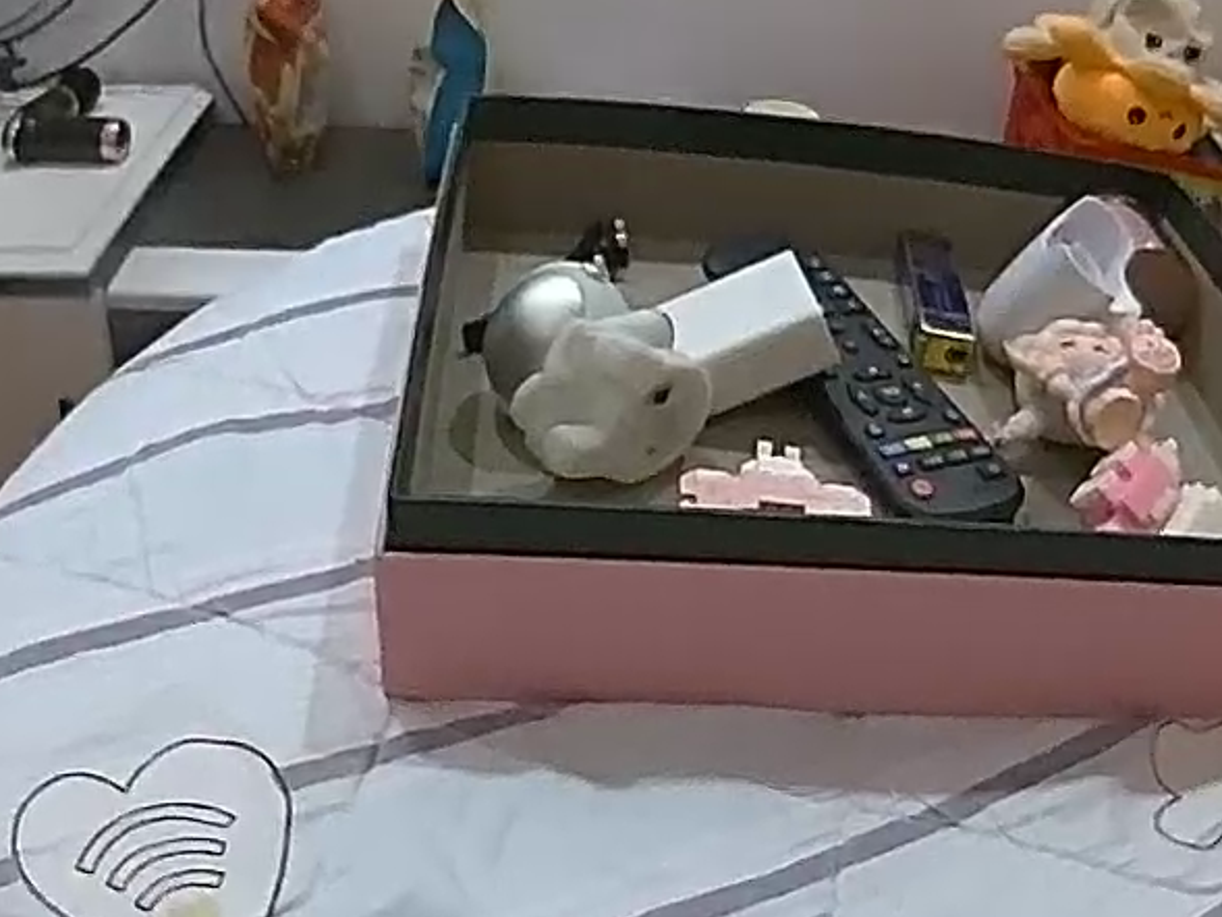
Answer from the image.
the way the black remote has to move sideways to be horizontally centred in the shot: left.
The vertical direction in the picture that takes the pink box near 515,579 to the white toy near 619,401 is up.
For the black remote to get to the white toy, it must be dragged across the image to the left.
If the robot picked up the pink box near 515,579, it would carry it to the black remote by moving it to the right in the frame.
